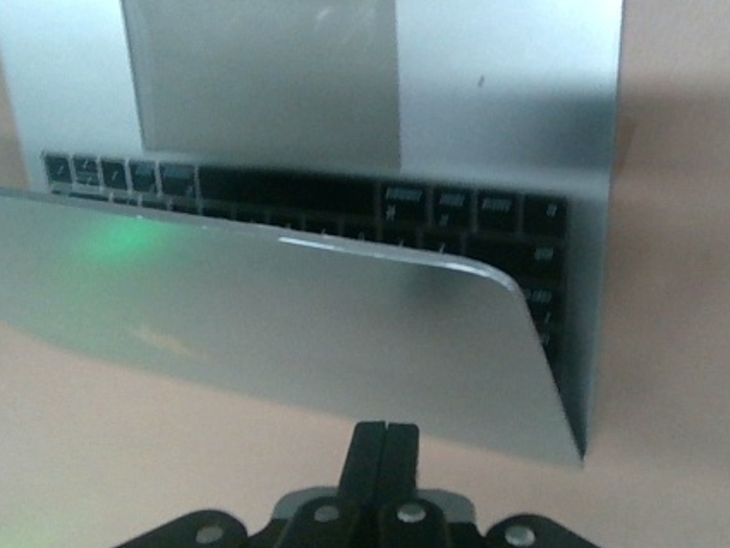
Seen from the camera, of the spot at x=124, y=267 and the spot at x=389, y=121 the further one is the spot at x=389, y=121.
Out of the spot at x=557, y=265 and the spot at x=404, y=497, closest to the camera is the spot at x=404, y=497.
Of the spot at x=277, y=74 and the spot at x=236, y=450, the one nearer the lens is the spot at x=277, y=74.
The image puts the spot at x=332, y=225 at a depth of 29cm.
